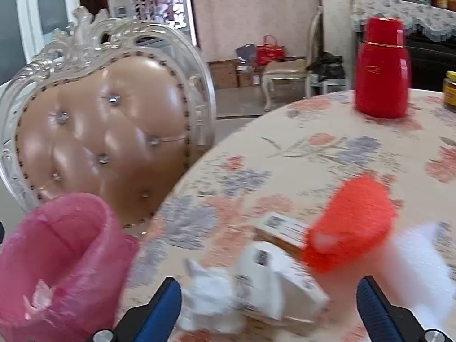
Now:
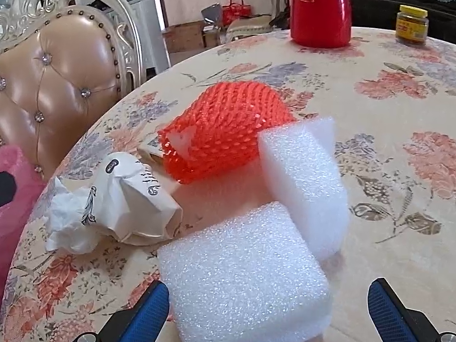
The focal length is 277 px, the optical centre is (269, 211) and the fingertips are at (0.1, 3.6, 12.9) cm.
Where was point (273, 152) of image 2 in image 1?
[401, 254]
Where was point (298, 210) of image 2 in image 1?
[418, 299]
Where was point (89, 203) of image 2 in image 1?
[242, 291]
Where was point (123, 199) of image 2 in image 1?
[281, 291]
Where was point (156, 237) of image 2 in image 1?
[307, 322]
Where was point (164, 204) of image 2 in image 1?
[318, 296]
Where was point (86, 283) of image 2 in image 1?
out of view
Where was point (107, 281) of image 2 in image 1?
out of view
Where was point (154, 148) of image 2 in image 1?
[273, 229]
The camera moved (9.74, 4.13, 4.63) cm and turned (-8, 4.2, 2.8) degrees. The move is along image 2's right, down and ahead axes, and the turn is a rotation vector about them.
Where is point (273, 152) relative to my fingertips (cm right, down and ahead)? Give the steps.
In image 1: (401, 254)
Lens distortion: too large to triangulate
Estimated depth: about 17.6 cm
Right of the camera = (x - centre x) * depth / focal length = (273 - 269) * 17.6 / 277 = 0.3 cm
Down from the camera = (y - centre y) * depth / focal length = (152 - 211) * 17.6 / 277 = -3.7 cm
Offset = (right, down, depth) - fingertips = (0.3, -3.7, 17.6) - (0.1, 3.6, 12.9) = (0.2, -7.3, 4.7) cm
Between the fingers? no
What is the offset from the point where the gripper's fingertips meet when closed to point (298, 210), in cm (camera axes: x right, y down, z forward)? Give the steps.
In image 1: (418, 299)
Lens distortion: too large to triangulate
Estimated depth: about 15.2 cm
Right of the camera = (x - centre x) * depth / focal length = (298 - 269) * 15.2 / 277 = 1.6 cm
Down from the camera = (y - centre y) * depth / focal length = (210 - 211) * 15.2 / 277 = -0.1 cm
Offset = (right, down, depth) - fingertips = (1.6, -0.1, 15.2) - (0.1, 3.6, 12.9) = (1.5, -3.7, 2.3) cm
Between the fingers? no
